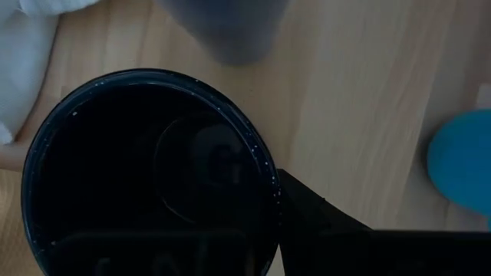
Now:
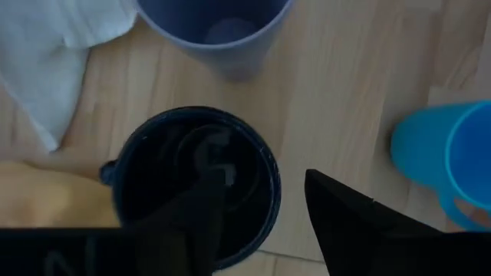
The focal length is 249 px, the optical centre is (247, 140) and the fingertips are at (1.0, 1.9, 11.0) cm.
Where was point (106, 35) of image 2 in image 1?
[76, 3]
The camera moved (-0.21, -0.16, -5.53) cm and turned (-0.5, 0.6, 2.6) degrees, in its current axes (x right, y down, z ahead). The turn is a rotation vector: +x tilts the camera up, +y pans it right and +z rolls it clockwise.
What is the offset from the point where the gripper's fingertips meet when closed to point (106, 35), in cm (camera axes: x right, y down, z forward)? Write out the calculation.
In image 1: (76, 3)
Lens distortion: small
With the camera's turn undone = (76, 3) rotated by (0.5, -0.6, -2.6) degrees = (65, 7)
Parallax in x = 65 - 106 = -41 px
Pixels from centre = 65 - 247 = -182 px
Depth = (focal length * move right - pixels from centre * move ahead) / parallax = (249 * (-0.21) - (-182) * (-5.53)) / (-41) = (-52.29 - 1006.46) / (-41) = -1058.75 / (-41) = 25.8 cm
Right of the camera ≈ -14.8 cm
Down from the camera ≈ -11.0 cm
Offset = (right, down, depth) - fingertips = (-14.8, -11.0, 25.8) - (1.0, 1.9, 11.0) = (-15.8, -12.9, 14.8) cm
Would the fingertips close on that exact spot? no
